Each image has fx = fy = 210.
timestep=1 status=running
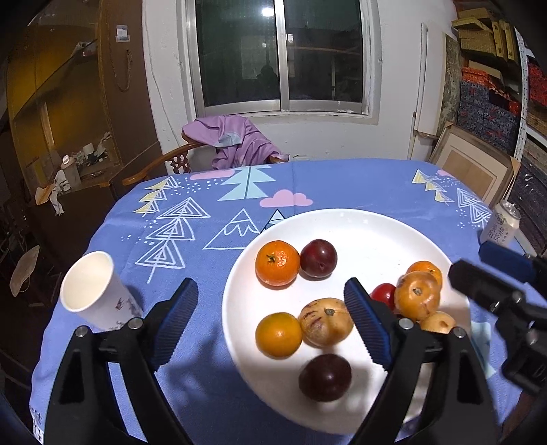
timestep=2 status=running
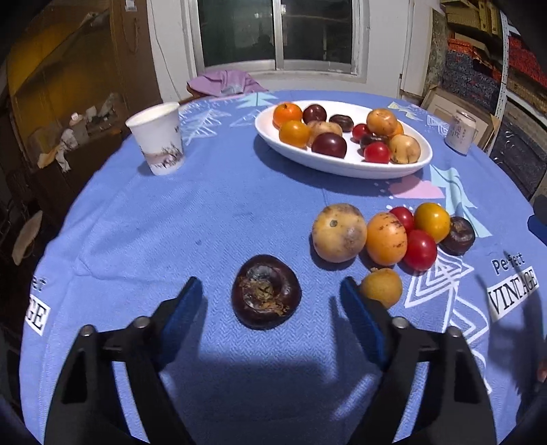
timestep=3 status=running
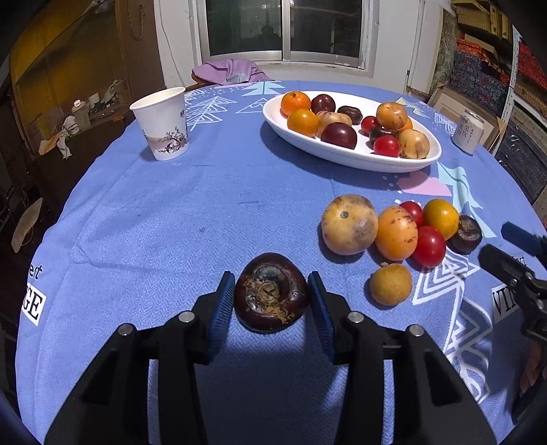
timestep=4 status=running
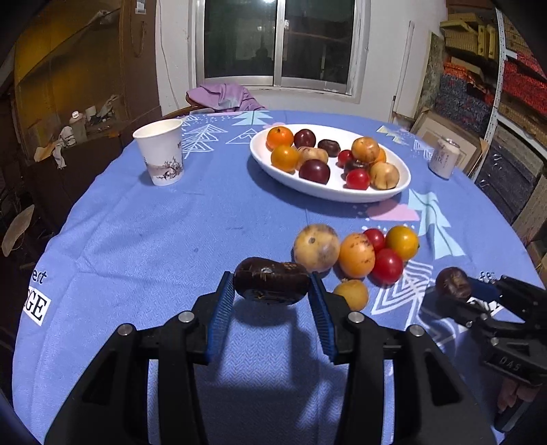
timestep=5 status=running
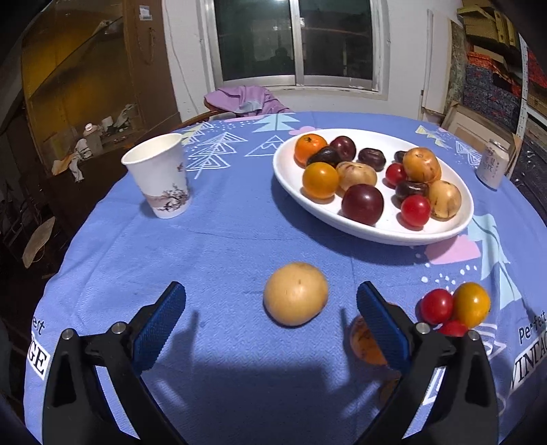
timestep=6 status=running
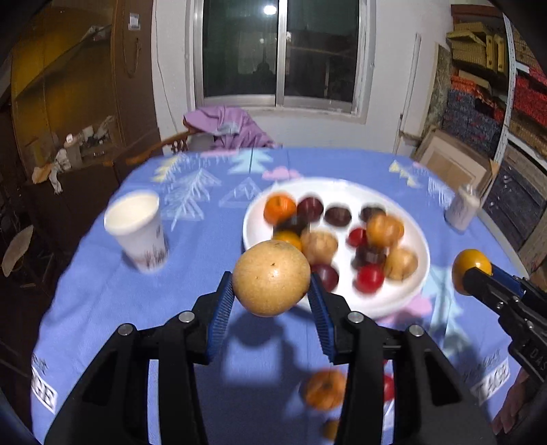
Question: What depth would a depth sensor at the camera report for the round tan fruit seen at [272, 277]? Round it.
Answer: Maybe 10 cm.

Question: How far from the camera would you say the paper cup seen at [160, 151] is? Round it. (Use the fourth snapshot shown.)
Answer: I'd say 24 cm.

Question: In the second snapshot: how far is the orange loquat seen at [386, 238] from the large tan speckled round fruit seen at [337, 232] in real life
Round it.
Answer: Looks like 3 cm.

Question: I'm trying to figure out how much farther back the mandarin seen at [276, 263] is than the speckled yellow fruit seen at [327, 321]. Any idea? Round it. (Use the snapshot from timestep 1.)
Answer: Approximately 5 cm.

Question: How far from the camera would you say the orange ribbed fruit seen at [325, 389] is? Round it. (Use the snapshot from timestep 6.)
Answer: Roughly 12 cm from the viewpoint.

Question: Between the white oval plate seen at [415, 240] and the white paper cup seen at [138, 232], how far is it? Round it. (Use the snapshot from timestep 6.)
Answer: It's about 36 cm.

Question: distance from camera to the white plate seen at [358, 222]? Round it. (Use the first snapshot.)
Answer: 26 cm.

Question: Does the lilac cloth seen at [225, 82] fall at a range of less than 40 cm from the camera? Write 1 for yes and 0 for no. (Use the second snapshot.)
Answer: 0

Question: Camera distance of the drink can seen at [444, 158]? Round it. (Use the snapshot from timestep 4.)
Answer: About 33 cm.

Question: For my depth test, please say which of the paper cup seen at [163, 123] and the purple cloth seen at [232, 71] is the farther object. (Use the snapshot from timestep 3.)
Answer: the purple cloth

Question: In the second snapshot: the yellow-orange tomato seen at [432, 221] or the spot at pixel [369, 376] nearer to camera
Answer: The spot at pixel [369, 376], it seems.

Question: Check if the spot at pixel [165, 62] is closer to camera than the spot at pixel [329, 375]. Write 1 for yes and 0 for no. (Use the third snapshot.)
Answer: 0

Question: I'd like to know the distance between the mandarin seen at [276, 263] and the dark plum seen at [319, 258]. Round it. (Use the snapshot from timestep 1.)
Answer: roughly 4 cm

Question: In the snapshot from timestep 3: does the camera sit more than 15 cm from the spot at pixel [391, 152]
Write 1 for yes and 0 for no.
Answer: 1

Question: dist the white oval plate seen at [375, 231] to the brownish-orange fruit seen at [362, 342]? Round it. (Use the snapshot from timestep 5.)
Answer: That's roughly 8 cm.

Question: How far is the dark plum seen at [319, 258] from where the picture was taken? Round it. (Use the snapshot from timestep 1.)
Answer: Somewhere near 20 cm.

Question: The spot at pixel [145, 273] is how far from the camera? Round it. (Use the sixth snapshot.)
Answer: Approximately 23 cm.

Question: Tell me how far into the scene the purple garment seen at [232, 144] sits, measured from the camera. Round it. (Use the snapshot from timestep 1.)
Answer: Its depth is about 88 cm.

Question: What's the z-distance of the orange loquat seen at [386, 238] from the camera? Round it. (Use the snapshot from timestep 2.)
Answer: I'd say 13 cm.

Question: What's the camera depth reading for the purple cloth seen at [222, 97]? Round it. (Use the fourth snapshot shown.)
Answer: Around 94 cm.

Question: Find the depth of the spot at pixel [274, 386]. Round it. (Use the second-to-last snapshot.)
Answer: The depth is 10 cm.

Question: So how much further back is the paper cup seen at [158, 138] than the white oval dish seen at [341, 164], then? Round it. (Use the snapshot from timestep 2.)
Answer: That's about 3 cm.

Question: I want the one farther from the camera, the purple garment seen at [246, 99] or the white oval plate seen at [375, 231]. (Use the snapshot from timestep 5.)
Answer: I'd go with the purple garment.

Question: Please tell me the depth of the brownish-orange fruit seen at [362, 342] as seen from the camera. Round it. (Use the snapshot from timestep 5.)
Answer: Roughly 10 cm from the viewpoint.

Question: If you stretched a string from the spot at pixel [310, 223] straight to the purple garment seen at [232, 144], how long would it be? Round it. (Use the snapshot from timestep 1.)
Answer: Roughly 75 cm in a straight line.

